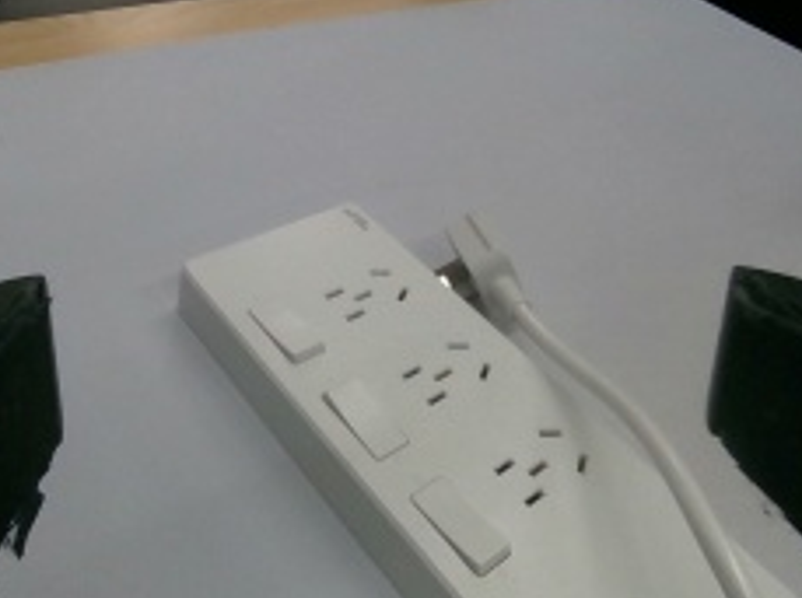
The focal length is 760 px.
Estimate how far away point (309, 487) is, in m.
0.248
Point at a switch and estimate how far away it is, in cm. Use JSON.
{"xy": [481, 547], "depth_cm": 21.1}
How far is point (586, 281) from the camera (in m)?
0.347
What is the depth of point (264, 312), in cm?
27.0
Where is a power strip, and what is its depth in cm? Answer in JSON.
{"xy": [499, 498], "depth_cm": 22.7}
